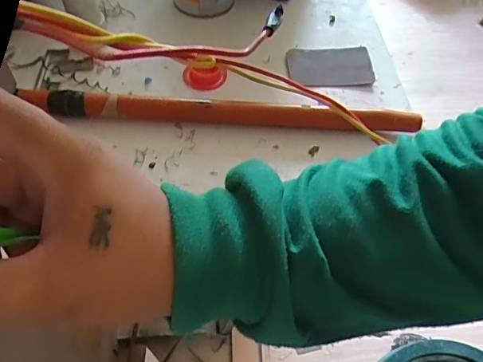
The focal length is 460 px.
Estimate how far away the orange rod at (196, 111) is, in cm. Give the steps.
Endpoints: (27, 101), (423, 121)
Actual size ≈ 36.0 cm
Size in the image = √((423 − 27)² + (121 − 101)²) = 397 px
Depth = focal length × actual size ÷ size in the image = 460 × 36.0 ÷ 397 = 41.7 cm
